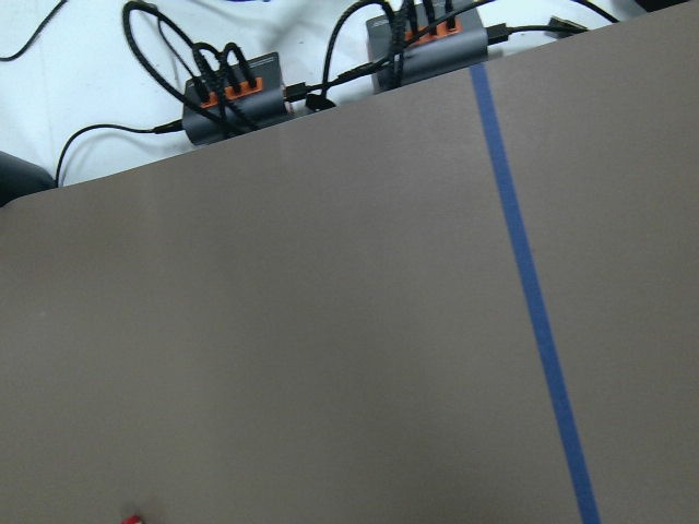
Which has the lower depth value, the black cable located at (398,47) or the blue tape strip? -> The blue tape strip
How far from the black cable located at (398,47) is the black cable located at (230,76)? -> Around 14.1 centimetres
